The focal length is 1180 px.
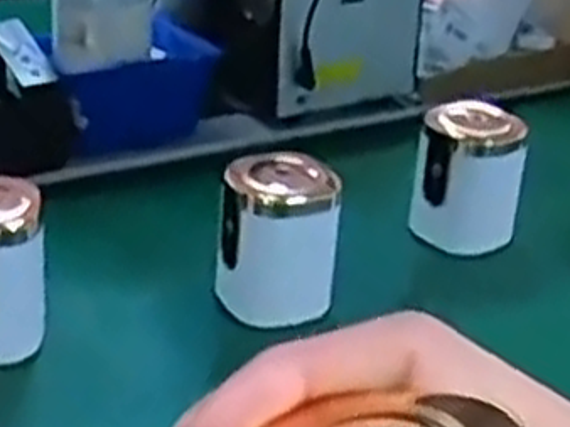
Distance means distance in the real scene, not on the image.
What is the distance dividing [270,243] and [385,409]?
37.6 centimetres

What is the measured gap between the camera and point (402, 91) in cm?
85.1

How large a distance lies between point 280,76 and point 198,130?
6.7cm

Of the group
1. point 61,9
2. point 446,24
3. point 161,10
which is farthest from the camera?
point 446,24

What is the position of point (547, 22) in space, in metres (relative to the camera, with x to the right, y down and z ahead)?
(0.208, -0.151, 0.929)

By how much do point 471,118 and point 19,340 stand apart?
0.906 ft

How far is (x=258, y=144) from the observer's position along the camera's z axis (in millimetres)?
794

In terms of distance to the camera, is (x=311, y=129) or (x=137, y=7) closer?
(x=137, y=7)

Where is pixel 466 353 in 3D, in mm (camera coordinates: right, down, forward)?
(32, 25, 210)

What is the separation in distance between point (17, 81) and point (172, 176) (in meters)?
0.116

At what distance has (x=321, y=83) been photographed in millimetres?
802

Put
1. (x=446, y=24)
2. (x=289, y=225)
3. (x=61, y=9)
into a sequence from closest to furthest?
(x=289, y=225), (x=61, y=9), (x=446, y=24)

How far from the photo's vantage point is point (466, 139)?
2.144ft

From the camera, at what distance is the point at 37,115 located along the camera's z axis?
2.345 ft

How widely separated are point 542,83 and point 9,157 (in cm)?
43.4

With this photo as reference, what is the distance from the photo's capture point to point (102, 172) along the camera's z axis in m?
0.728

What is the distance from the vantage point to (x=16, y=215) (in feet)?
1.786

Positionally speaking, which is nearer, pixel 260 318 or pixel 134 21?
pixel 260 318

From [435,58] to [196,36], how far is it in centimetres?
21.1

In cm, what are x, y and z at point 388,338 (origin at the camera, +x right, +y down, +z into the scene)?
(1.8, 2.2, 20.7)

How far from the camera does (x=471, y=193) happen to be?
66.7 cm

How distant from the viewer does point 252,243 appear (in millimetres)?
577

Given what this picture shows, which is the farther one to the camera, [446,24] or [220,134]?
[446,24]
